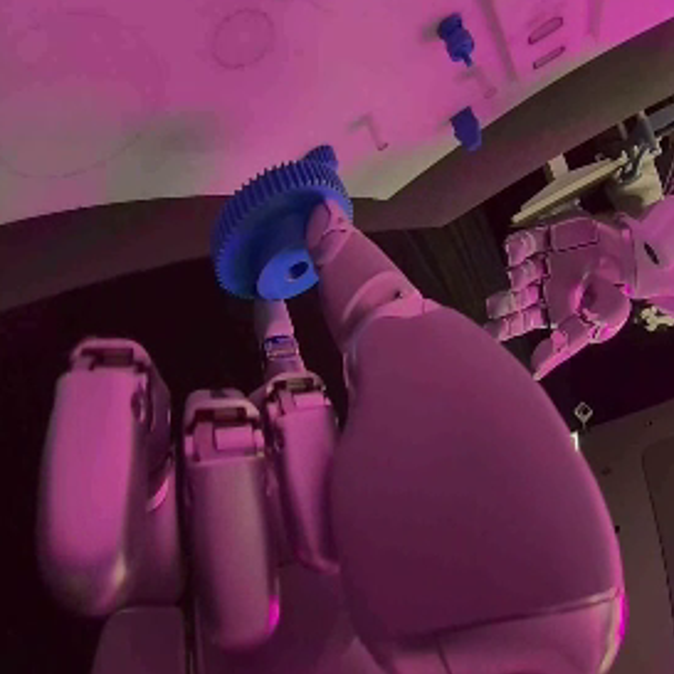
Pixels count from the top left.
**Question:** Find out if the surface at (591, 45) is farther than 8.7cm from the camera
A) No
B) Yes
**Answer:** B)

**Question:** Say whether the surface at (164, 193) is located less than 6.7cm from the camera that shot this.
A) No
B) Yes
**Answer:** A)

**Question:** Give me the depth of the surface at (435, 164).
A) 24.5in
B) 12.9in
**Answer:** B)

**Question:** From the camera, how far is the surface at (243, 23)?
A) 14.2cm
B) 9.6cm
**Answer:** B)

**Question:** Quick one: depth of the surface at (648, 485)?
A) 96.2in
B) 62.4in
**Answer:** B)

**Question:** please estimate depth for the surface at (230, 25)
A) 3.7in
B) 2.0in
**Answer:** A)

